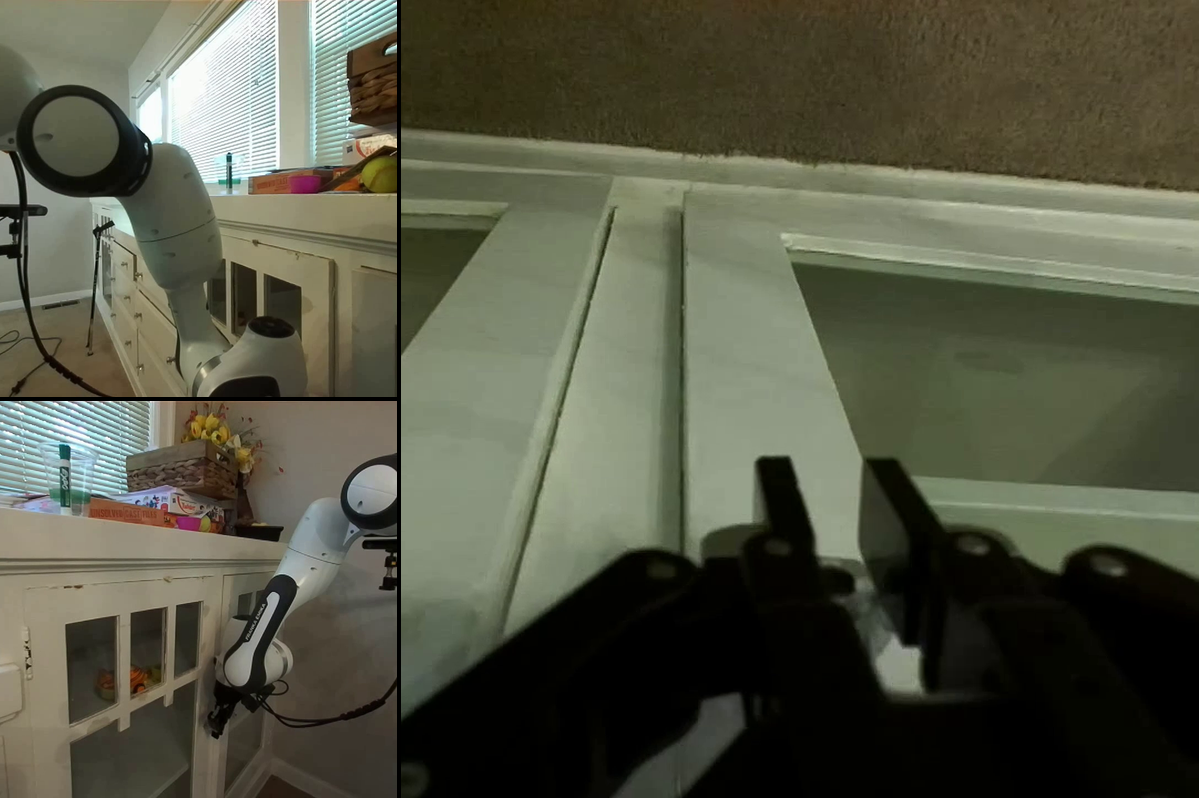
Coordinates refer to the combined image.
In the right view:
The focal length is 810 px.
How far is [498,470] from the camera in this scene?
229 millimetres

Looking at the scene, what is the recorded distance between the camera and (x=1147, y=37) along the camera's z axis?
65.1 cm

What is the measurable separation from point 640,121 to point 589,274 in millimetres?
268

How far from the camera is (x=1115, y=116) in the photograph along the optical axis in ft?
2.215

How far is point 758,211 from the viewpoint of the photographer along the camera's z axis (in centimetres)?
52.2

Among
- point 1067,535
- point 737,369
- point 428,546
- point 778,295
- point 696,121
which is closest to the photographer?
point 428,546

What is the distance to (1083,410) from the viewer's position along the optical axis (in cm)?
65.8

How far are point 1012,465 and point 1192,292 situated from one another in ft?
0.588

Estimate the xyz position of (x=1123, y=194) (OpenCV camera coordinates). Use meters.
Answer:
(0.257, -0.165, 0.699)

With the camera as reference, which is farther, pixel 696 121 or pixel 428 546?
pixel 696 121

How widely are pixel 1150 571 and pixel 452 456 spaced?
186 mm

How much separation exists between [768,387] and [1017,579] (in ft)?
0.591

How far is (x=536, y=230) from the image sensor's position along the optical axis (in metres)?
0.432

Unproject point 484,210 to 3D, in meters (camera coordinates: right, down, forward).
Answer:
(-0.191, -0.115, 0.474)

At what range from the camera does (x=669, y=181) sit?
58.9 centimetres

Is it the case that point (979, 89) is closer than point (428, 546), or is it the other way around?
point (428, 546)

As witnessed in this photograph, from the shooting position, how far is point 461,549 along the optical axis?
0.196 metres
